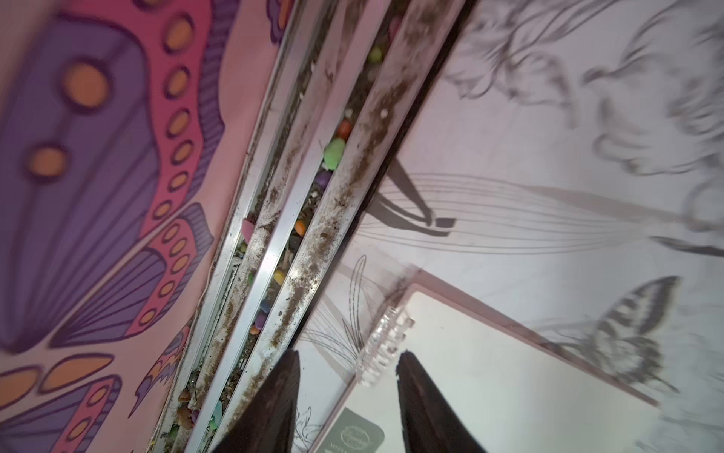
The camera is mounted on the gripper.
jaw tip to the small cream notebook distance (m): 0.117
